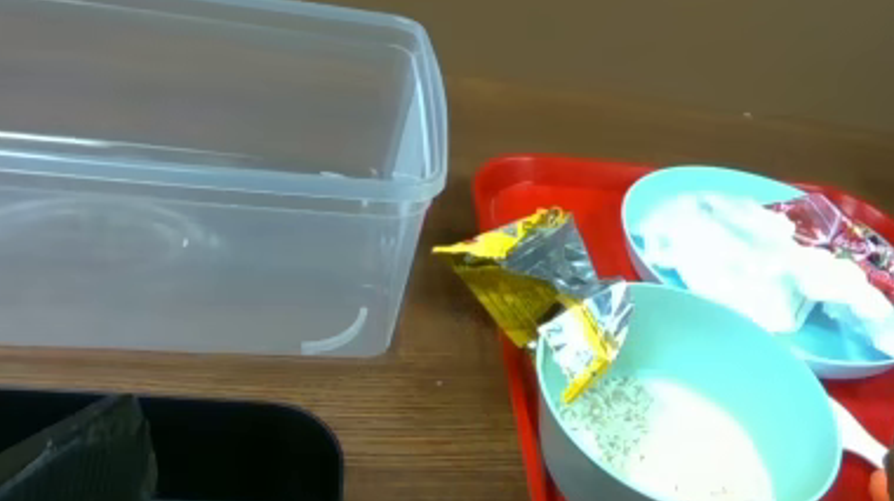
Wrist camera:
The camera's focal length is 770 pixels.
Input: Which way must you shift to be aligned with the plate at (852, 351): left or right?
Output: right
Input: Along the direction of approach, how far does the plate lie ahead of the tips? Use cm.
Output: 23.5
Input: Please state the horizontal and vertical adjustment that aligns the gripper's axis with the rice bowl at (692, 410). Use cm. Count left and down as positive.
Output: [-7.3, 17.3]
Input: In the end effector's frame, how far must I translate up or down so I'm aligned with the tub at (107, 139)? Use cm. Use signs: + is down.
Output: 10.0
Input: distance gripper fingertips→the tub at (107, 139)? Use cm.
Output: 40.0
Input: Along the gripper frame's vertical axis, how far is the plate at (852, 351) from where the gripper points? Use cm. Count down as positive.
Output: 18.3
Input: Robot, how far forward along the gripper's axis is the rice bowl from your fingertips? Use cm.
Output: 18.4
